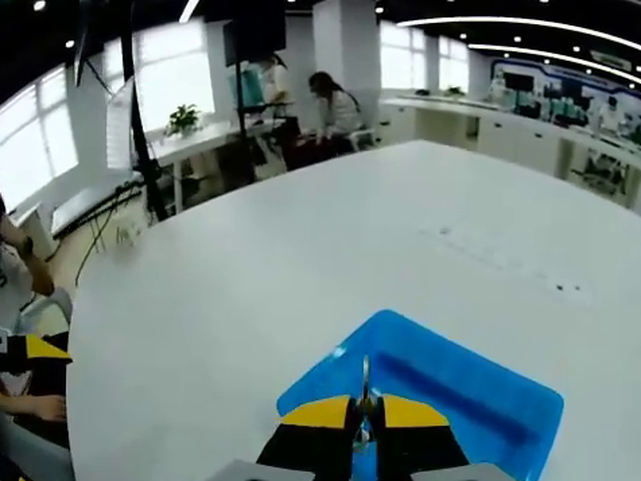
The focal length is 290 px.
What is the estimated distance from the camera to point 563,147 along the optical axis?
1690 millimetres

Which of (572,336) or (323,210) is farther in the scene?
(323,210)

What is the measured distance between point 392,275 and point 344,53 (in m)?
4.045

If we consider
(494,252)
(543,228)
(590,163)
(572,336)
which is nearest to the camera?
(572,336)

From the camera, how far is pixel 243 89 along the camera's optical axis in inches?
60.54

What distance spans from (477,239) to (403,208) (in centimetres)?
15.3

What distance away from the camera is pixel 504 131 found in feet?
6.436

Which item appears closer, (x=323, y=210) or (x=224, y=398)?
(x=224, y=398)

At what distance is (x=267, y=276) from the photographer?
0.369 metres

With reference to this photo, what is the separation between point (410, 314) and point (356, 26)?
4.353m

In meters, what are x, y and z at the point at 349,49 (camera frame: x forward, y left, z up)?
(3.384, -0.301, 2.736)

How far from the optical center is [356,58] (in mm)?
3532

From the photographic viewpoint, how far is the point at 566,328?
0.710 ft

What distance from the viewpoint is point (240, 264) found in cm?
40.1

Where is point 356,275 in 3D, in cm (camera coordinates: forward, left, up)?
(35.1, -4.4, -4.4)

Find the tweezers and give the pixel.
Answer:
(365,380)

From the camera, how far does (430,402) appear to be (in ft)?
0.623

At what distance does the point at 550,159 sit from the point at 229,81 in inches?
98.00
